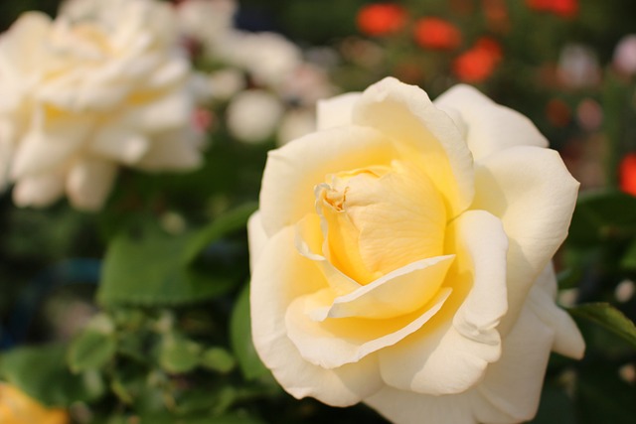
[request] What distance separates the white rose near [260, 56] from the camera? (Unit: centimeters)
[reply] About 87.5 cm
